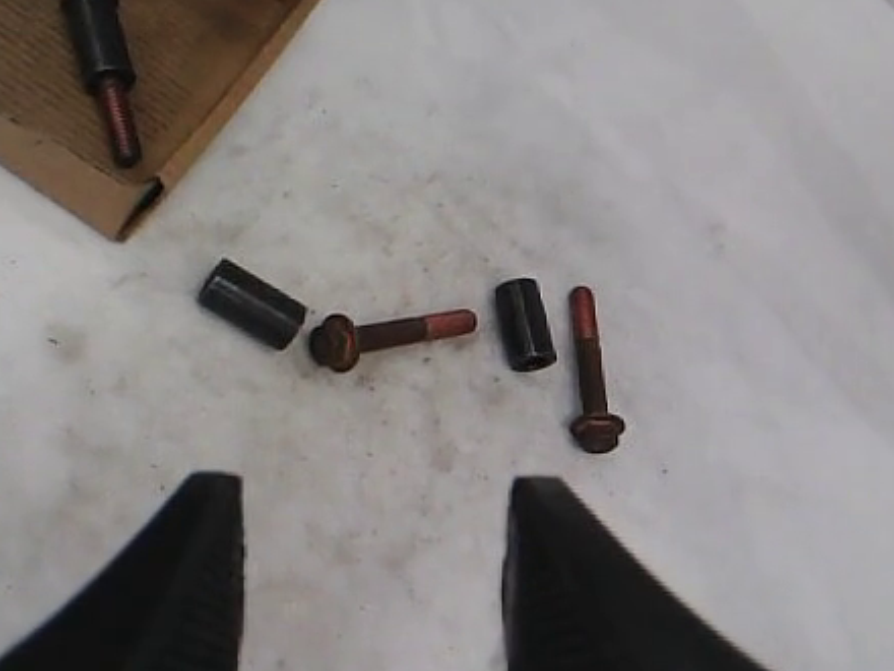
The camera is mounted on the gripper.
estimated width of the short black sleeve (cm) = 1.7
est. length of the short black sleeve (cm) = 3.5
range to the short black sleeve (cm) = 33.0
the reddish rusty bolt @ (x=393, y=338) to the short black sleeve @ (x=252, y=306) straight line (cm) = 5.7
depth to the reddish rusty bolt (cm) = 35.9
